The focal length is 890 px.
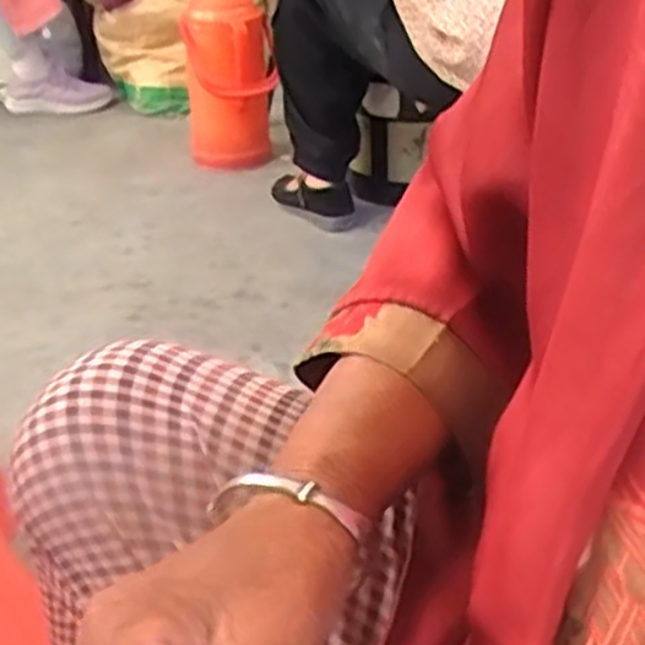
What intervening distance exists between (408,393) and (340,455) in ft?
0.14

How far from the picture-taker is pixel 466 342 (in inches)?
13.38

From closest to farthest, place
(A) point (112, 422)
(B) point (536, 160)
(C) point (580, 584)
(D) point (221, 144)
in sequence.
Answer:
1. (C) point (580, 584)
2. (B) point (536, 160)
3. (A) point (112, 422)
4. (D) point (221, 144)

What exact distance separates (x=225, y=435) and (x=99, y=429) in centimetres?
5.1

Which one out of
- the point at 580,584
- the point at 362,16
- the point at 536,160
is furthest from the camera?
the point at 362,16

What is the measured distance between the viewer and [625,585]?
0.17 meters

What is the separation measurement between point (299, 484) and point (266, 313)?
1100 mm

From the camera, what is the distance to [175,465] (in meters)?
0.36

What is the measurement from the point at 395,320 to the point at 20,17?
2110mm

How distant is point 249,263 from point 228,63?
0.46 metres

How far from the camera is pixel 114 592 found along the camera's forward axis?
24.2 centimetres

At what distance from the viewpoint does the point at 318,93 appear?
1423mm

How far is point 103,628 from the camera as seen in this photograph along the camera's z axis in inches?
9.23

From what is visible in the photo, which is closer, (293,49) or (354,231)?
(293,49)

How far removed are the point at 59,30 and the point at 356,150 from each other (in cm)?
115.5

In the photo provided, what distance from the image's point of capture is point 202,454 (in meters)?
0.37

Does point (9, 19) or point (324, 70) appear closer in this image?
point (324, 70)

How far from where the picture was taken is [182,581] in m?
0.25

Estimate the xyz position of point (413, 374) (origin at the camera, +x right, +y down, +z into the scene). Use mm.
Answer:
(34, 19, 327)

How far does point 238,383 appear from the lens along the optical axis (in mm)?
397

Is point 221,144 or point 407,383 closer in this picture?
point 407,383

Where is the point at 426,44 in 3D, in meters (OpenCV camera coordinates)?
(0.133, -0.356, 1.162)

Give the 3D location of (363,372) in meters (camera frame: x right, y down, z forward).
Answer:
(0.015, 0.018, 0.326)
